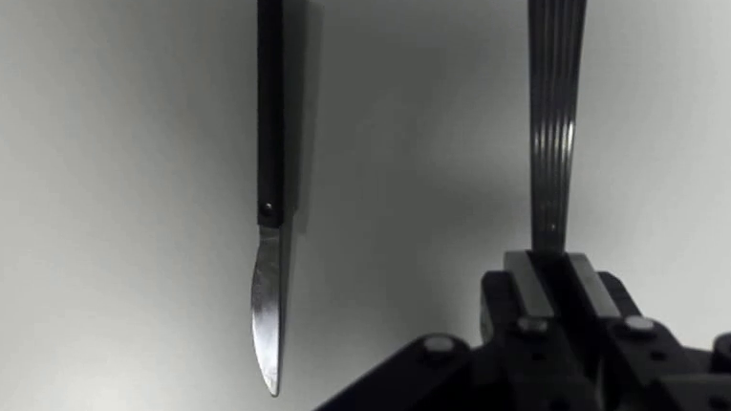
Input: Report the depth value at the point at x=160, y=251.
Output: 38.5 cm.
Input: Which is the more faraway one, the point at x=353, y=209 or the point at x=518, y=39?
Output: The point at x=353, y=209, I'd say.
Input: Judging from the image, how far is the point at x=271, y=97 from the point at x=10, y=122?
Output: That's roughly 15.6 cm.
